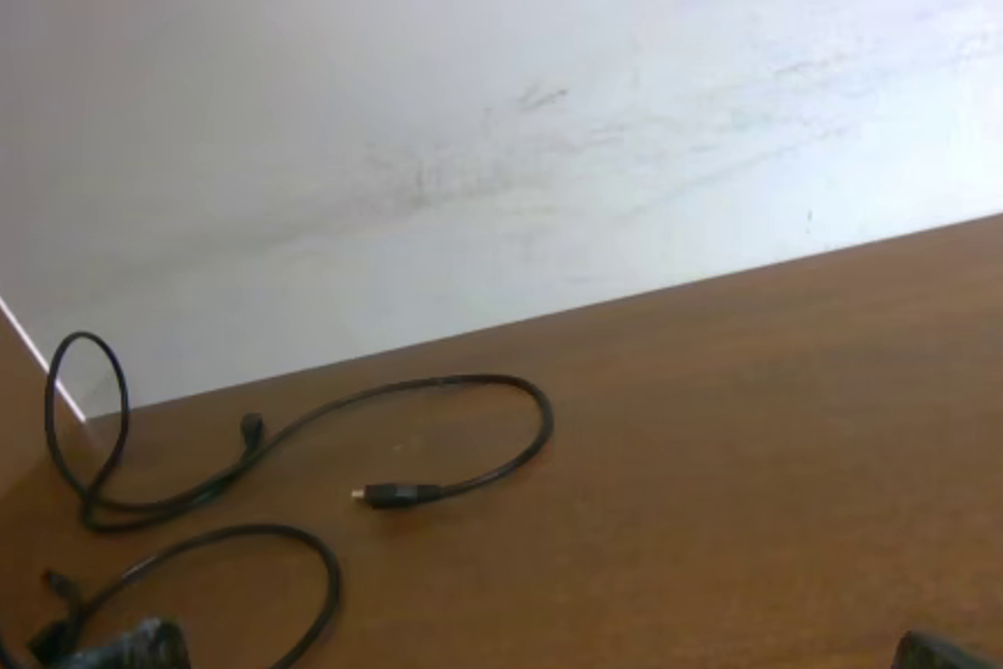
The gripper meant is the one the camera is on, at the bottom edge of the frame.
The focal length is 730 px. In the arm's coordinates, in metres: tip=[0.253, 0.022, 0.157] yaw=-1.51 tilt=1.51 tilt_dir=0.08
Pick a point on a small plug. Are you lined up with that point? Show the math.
Small plug: at (384, 495)
Where the gripper would land if lowered vertically: below the picture
Offset right in the picture: about -0.145 m
Offset up in the picture: about 0.281 m
Picture right, in the arm's axes = (cos(yaw), sin(yaw)) = (cos(-1.51), sin(-1.51)) = (0.061, -0.998)
Picture up, in the arm's axes = (-sin(yaw), cos(yaw)) = (0.998, 0.061)
Move = offset right * picture right + offset up * picture up = -0.145 * (0.061, -0.998) + 0.281 * (0.998, 0.061) = (0.272, 0.162) m
New position = tip + move = (0.253, 0.022) + (0.272, 0.162) = (0.525, 0.184) m
Distance to move = sqrt(0.272^2 + 0.162^2) = 0.317 m
Lined up (within 0.02 m)? 0.317 >= 0.02, so no
